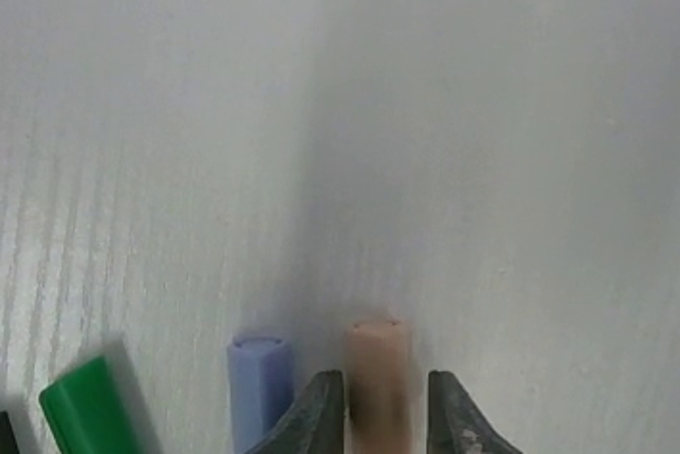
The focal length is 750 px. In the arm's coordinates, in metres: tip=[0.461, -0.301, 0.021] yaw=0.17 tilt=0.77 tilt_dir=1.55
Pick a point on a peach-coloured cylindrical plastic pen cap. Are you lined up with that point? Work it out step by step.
Peach-coloured cylindrical plastic pen cap: at (377, 345)
Where the gripper would land if lowered vertically: (383, 387)
Offset right in the picture: about -0.001 m
Offset up in the picture: about 0.009 m
Picture right, in the arm's axes = (cos(yaw), sin(yaw)) = (cos(0.17), sin(0.17)) = (0.986, 0.169)
Picture up, in the arm's axes = (-sin(yaw), cos(yaw)) = (-0.169, 0.986)
Move = offset right * picture right + offset up * picture up = -0.001 * (0.986, 0.169) + 0.009 * (-0.169, 0.986) = (-0.003, 0.009) m
Target = tip + move = (0.461, -0.301) + (-0.003, 0.009) = (0.458, -0.292) m
Length of the move = sqrt((-0.003)^2 + 0.009^2) = 0.009 m
Lined up (within 0.02 m)? 0.009 < 0.02, so yes
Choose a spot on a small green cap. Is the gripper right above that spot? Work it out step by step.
Small green cap: at (83, 408)
Where the gripper would land if lowered vertically: (383, 387)
Offset right in the picture: about -0.056 m
Offset up in the picture: about 0.000 m
Picture right, in the arm's axes = (cos(yaw), sin(yaw)) = (cos(0.17), sin(0.17)) = (0.986, 0.169)
Picture up, in the arm's axes = (-sin(yaw), cos(yaw)) = (-0.169, 0.986)
Move = offset right * picture right + offset up * picture up = -0.056 * (0.986, 0.169) + 0.000 * (-0.169, 0.986) = (-0.055, -0.009) m
Target = tip + move = (0.461, -0.301) + (-0.055, -0.009) = (0.406, -0.310) m
Length of the move = sqrt((-0.055)^2 + (-0.009)^2) = 0.056 m
Lined up (within 0.02 m)? 0.056 >= 0.02, so no
